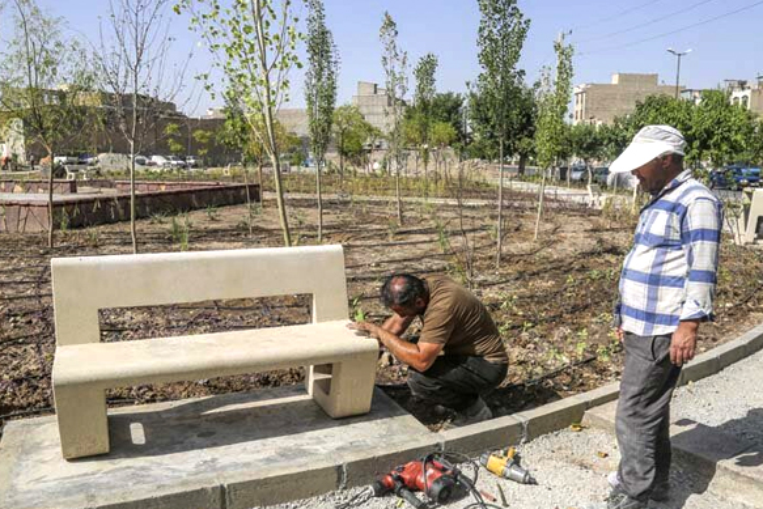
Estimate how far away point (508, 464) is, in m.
3.652
